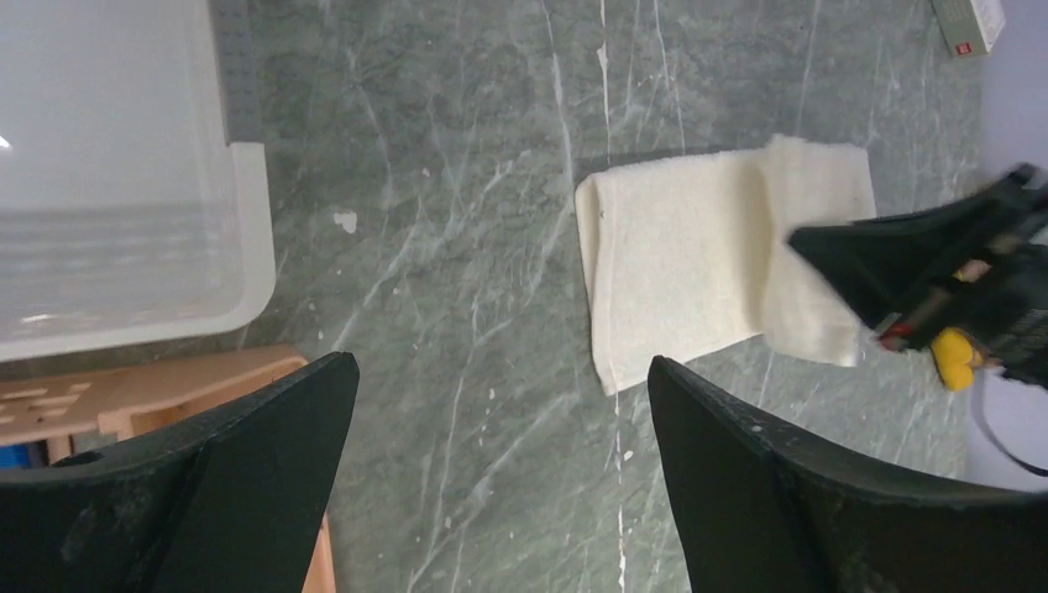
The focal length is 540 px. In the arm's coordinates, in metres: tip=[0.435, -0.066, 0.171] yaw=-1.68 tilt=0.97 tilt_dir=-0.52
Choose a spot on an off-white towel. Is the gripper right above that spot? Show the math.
Off-white towel: pixel (700, 283)
Going straight down, the gripper lands at: (361, 322)
Offset right in the image ≈ 0.264 m
Offset up in the image ≈ 0.023 m
Image right, in the arm's axes = (cos(yaw), sin(yaw)) = (cos(-1.68), sin(-1.68)) = (-0.109, -0.994)
Image up, in the arm's axes = (-sin(yaw), cos(yaw)) = (0.994, -0.109)
Move = offset right × image right + offset up × image up = 0.264 × (-0.109, -0.994) + 0.023 × (0.994, -0.109) = (-0.006, -0.265) m
Goal = tip + move = (0.435, -0.066) + (-0.006, -0.265) = (0.429, -0.331) m
Length of the move = √((-0.006)² + (-0.265)²) = 0.265 m
Lined up (within 0.02 m)? 0.265 ≥ 0.02, so no
